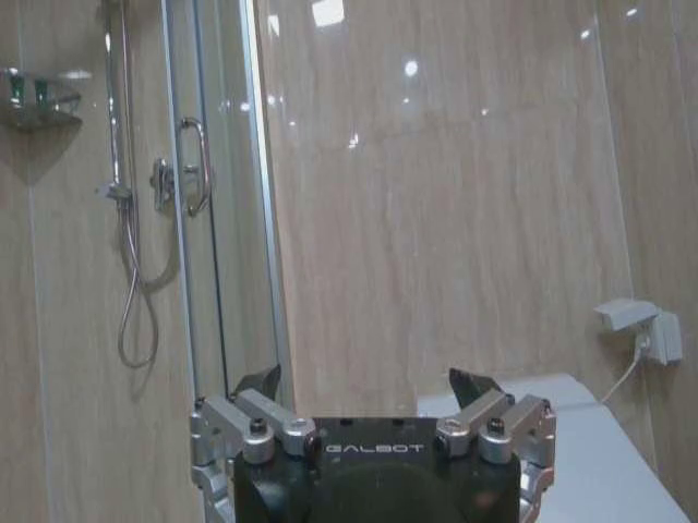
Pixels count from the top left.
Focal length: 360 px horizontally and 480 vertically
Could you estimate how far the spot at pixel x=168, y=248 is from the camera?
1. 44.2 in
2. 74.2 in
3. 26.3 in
1

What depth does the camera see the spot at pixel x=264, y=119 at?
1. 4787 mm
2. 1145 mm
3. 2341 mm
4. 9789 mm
2

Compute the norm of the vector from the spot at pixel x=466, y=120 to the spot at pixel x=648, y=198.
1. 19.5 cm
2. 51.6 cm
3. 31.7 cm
2

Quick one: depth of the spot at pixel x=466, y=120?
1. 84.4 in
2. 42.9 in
2

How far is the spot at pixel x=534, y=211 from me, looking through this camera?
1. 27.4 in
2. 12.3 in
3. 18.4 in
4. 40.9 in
4

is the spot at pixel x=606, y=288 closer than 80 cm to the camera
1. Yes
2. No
2

